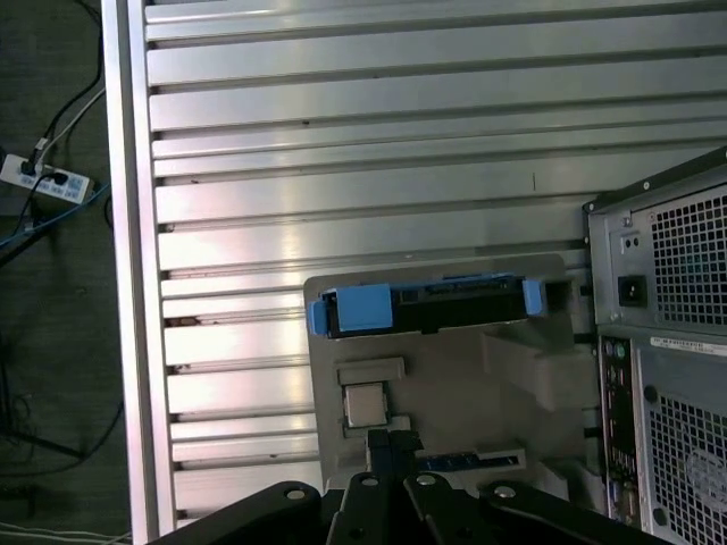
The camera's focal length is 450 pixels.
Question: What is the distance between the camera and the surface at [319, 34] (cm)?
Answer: I'd say 39.1 cm.

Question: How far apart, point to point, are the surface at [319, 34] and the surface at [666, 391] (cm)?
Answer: About 38.2 cm, straight-line.

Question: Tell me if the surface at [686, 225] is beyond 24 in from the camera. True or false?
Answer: false

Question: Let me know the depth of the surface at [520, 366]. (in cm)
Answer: Looks like 27.5 cm.

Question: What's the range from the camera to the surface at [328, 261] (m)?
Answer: It's roughly 0.381 m from the lens.

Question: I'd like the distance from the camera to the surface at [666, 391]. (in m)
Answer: 0.287 m, roughly.

